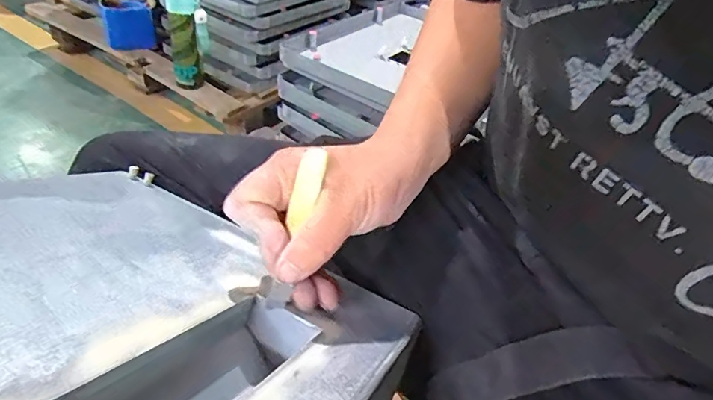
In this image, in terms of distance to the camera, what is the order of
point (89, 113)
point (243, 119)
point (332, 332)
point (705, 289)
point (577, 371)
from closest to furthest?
1. point (705, 289)
2. point (577, 371)
3. point (332, 332)
4. point (243, 119)
5. point (89, 113)

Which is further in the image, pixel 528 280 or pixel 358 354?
pixel 528 280

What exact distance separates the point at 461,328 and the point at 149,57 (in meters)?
1.26

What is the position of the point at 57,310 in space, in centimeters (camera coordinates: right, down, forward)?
(-14.7, 5.4, 23.1)

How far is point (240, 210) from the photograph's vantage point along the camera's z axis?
28.3 cm

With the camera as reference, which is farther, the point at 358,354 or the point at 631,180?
the point at 358,354

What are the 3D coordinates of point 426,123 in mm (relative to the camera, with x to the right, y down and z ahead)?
(49, -54, 334)

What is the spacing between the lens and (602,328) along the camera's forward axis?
259 millimetres

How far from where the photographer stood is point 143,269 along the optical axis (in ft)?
0.95

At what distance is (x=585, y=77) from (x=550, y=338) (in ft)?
0.48

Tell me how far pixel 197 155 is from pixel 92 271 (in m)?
0.19

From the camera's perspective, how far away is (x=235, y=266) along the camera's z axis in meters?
0.33

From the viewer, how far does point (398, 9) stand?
1.09 meters

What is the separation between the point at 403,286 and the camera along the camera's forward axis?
0.36 meters

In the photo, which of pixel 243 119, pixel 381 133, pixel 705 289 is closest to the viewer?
pixel 705 289

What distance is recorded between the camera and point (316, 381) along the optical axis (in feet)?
0.79

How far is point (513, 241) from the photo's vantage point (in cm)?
31.3

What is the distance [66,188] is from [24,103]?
1180mm

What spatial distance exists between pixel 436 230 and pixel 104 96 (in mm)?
1452

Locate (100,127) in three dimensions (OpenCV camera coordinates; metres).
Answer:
(-0.685, -0.193, 1.254)

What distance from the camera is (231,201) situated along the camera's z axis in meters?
0.29

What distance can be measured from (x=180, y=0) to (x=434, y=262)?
0.99m

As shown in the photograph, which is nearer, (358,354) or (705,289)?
(705,289)
